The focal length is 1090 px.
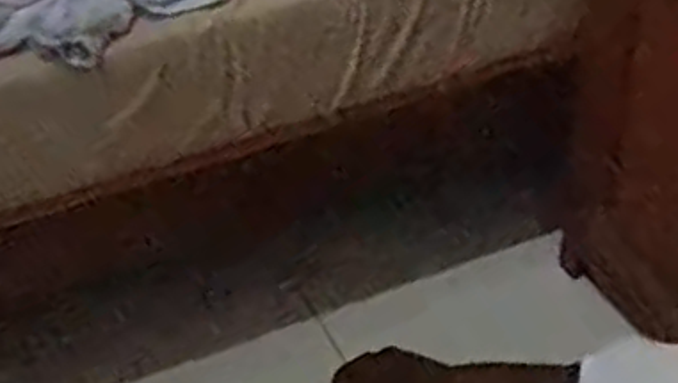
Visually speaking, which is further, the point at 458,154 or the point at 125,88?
the point at 458,154

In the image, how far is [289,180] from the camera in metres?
1.403

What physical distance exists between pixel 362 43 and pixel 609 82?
32.8cm

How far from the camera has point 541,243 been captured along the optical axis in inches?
60.29

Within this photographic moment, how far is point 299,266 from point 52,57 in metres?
0.470

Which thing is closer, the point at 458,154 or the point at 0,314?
the point at 0,314

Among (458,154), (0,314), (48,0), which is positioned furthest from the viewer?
(458,154)

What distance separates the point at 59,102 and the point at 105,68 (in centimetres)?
6.3

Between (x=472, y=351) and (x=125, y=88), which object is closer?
(x=125, y=88)

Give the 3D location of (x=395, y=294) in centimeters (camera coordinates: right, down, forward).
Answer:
(7.8, 14.2, 152.1)

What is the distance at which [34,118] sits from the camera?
3.912 feet

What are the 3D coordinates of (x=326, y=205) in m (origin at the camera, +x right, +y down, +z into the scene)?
(-0.017, 0.018, 1.443)

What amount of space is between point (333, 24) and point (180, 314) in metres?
0.425

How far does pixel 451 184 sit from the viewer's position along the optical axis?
4.855 feet

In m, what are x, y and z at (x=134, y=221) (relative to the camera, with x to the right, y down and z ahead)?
(-0.251, 0.037, 1.333)

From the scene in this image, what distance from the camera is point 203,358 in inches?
56.92

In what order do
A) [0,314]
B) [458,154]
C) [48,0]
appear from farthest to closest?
[458,154], [0,314], [48,0]

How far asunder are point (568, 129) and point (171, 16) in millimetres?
556

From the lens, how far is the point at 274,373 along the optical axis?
143.9cm

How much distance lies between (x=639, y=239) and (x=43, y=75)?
829 millimetres

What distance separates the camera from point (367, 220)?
147.3 centimetres

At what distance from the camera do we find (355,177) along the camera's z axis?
1.437 m

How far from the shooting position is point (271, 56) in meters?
1.302
